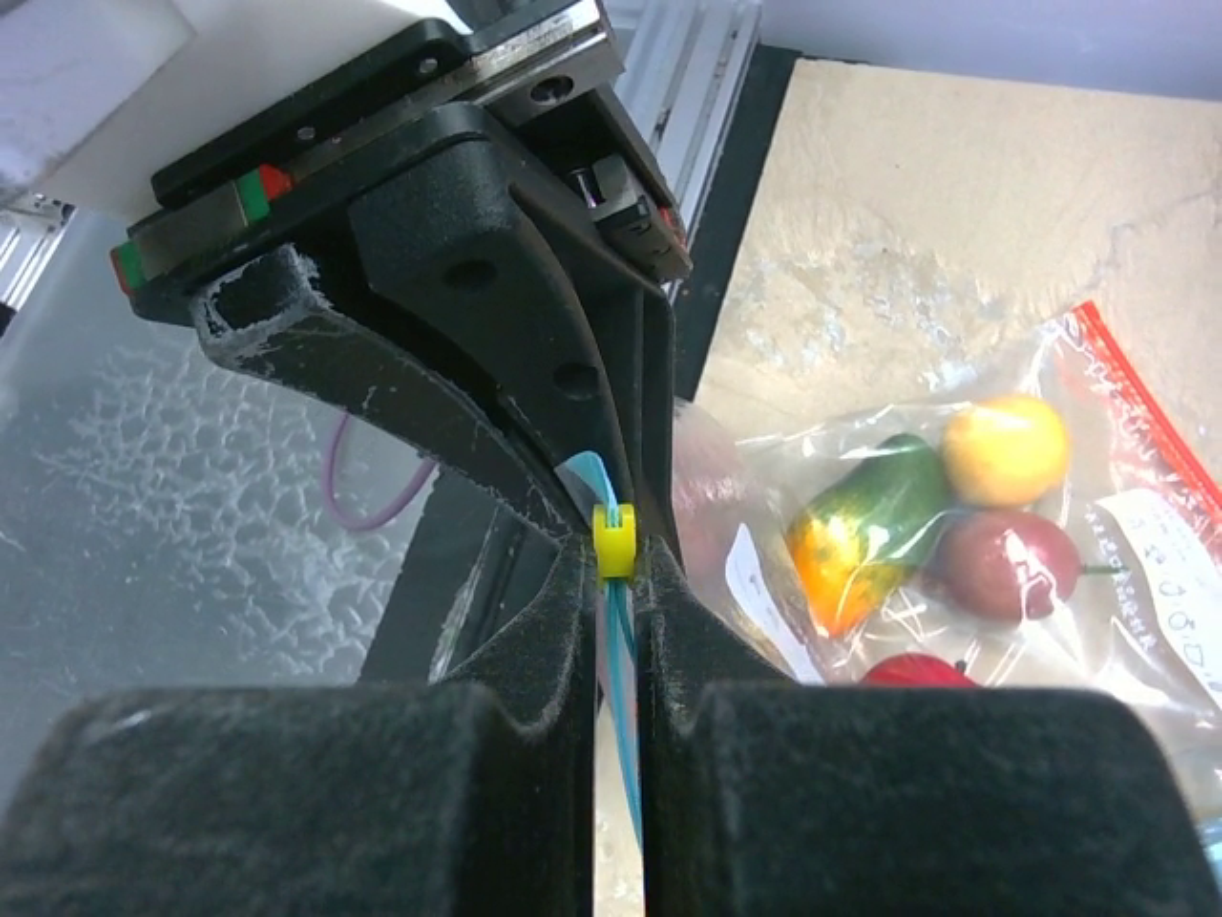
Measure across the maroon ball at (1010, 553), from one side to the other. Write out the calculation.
Physical span ~ 5.8 cm
Opposite edges: (1010, 511), (1010, 621)
Apparent span = 621 - 511 = 110 px
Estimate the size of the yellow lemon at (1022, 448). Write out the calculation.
Physical span ~ 6.5 cm
Opposite edges: (946, 464), (1068, 439)
Apparent span = sqrt((1068 - 946)**2 + (464 - 439)**2) = 125 px
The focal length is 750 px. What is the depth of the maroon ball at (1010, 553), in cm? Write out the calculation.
Distance from the camera = focal length * physical span / apparent span = 750 * 5.8 / 110 = 39.5 cm
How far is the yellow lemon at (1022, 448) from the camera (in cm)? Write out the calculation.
Distance from the camera = focal length * physical span / apparent span = 750 * 6.5 / 125 = 39.0 cm
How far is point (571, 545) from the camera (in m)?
0.14
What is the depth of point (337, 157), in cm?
10.2
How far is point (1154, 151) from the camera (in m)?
0.48
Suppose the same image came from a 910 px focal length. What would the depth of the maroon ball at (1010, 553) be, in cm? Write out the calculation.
Distance from the camera = focal length * physical span / apparent span = 910 * 5.8 / 110 = 48.0 cm
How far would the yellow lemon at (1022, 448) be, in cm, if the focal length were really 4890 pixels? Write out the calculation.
Distance from the camera = focal length * physical span / apparent span = 4890 * 6.5 / 125 = 254.3 cm
